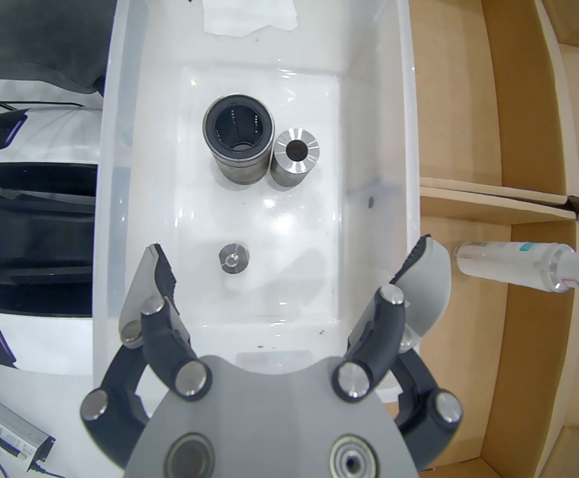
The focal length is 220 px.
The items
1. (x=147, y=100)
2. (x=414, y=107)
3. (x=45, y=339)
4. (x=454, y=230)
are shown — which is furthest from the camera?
(x=45, y=339)

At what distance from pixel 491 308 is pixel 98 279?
389 millimetres

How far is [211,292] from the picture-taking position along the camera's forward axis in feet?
0.724

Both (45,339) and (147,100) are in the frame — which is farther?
(45,339)

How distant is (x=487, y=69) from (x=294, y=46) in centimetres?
26.7

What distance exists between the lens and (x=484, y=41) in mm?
251

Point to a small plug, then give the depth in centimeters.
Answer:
(234, 260), 17.0 centimeters

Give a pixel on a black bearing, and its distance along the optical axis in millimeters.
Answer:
(239,136), 191 millimeters

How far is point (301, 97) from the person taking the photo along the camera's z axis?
231 millimetres

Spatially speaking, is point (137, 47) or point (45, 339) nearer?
point (137, 47)

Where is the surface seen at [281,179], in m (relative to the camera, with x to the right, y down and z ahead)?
(0.000, -0.050, 0.208)

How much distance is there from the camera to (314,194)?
0.232 m

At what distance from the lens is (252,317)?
0.737ft

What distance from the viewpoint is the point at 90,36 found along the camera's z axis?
0.996 ft

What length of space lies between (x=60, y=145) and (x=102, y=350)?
0.518 meters

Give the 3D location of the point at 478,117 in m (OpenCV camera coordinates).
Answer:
(0.247, -0.142, 0.247)

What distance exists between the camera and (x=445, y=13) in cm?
24.6

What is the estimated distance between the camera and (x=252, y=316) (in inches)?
8.85

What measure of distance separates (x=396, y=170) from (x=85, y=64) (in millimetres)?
507
